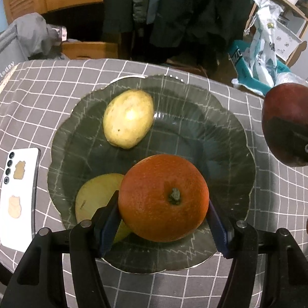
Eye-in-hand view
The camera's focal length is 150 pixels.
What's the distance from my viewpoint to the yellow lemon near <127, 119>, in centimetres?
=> 16.7 centimetres
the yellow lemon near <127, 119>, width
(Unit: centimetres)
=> 6.0 centimetres
